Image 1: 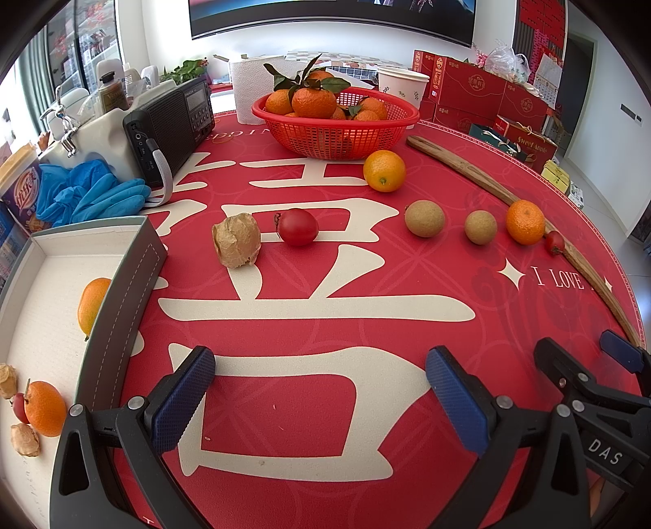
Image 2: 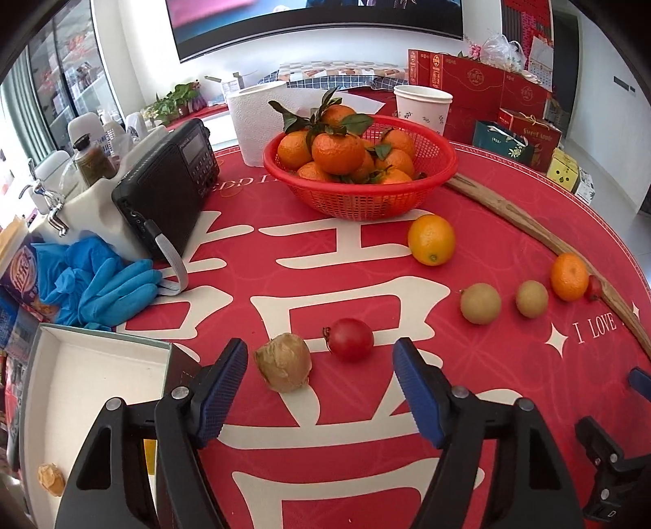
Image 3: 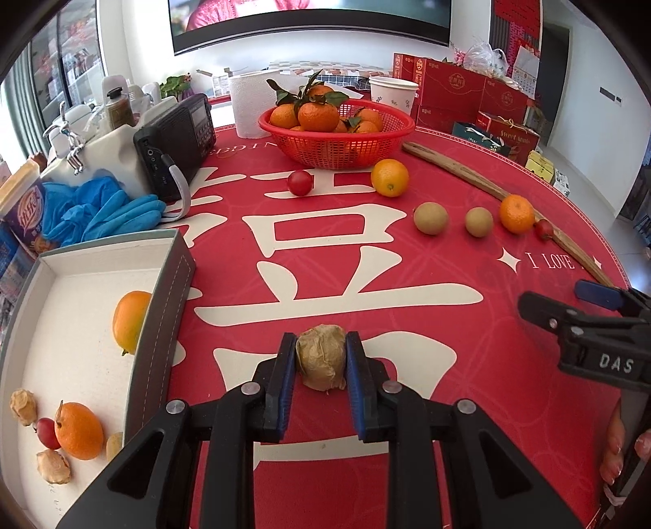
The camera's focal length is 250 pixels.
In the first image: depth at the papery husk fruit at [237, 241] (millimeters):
127
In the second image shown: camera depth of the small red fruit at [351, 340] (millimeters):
121
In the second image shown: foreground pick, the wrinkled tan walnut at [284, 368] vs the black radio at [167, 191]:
wrinkled tan walnut
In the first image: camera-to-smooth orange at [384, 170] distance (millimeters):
164
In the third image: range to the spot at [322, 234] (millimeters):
178
